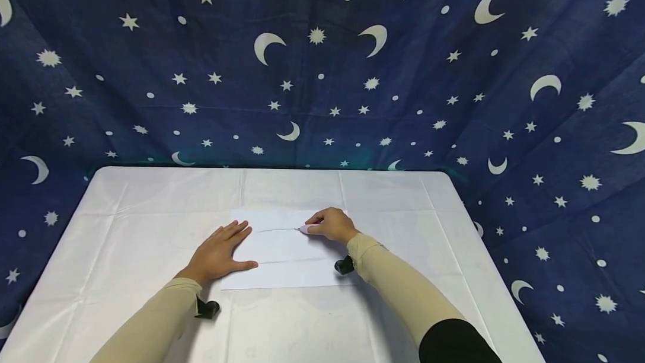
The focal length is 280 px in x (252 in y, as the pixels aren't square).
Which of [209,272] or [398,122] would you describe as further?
[398,122]

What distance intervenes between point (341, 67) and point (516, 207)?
0.590 m

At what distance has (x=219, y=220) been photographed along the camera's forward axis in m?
0.668

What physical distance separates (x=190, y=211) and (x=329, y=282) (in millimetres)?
387

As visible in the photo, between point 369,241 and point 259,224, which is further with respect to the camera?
point 259,224

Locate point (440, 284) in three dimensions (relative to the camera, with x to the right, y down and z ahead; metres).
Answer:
(0.278, 0.270, 0.656)

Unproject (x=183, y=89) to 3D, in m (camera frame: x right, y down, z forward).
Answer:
(-0.303, -0.222, 0.600)

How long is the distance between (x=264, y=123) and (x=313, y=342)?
554mm

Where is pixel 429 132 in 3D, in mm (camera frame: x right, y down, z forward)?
(297, -152, 779)

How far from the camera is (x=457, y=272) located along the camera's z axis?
2.230ft

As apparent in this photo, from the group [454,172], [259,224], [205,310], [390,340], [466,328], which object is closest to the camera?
[466,328]

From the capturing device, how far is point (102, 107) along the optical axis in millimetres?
606

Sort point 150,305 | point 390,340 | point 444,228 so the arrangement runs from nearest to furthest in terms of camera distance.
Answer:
point 150,305
point 390,340
point 444,228

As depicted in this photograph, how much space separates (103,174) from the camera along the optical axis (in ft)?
2.337

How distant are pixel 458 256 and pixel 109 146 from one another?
3.110 ft

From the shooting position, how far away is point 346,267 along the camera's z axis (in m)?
0.536

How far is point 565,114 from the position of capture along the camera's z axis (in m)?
0.585

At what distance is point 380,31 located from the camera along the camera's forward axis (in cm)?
54.8

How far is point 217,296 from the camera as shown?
558mm

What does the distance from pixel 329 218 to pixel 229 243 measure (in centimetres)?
22.9

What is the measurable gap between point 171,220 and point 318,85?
495 millimetres

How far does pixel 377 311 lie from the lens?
1.949ft

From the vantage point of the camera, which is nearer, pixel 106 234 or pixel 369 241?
pixel 369 241
